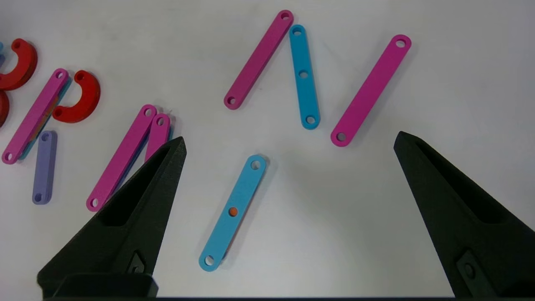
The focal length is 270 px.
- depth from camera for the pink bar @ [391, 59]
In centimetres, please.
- 26.4 cm.
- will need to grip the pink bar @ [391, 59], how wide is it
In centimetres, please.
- 1.9 cm.
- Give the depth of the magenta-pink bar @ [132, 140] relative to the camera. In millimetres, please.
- 293 mm.
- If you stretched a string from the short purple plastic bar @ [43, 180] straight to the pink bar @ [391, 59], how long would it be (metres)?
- 0.398 m.
